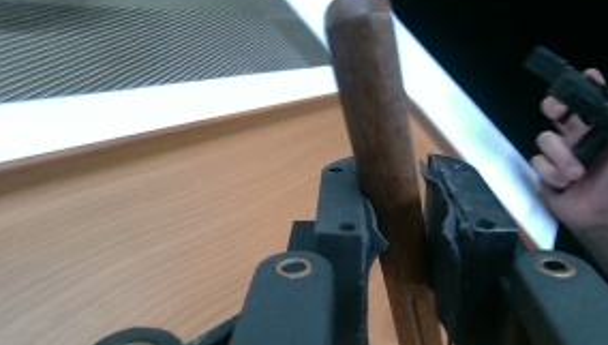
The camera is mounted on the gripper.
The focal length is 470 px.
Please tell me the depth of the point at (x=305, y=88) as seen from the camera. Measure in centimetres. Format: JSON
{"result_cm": 31.4}
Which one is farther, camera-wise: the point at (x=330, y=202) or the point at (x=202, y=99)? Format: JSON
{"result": "point at (x=202, y=99)"}
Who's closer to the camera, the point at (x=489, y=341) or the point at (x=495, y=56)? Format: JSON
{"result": "point at (x=489, y=341)"}
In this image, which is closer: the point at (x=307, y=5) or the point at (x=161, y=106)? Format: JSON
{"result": "point at (x=161, y=106)"}
